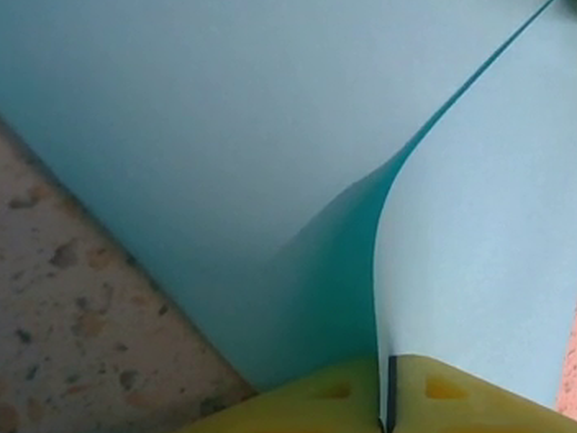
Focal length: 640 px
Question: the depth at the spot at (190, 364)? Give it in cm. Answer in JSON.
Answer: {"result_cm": 8.0}

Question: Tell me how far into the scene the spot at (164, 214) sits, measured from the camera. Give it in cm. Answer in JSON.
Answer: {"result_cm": 7.2}

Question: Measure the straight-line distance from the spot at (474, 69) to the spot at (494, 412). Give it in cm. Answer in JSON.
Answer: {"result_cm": 4.6}

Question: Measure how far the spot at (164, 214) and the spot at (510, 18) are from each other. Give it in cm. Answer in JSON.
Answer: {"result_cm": 5.6}

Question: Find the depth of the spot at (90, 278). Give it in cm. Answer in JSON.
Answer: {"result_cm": 7.1}

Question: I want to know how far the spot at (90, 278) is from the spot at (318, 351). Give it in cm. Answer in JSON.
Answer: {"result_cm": 3.3}

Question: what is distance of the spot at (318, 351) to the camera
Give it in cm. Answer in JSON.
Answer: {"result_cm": 8.9}

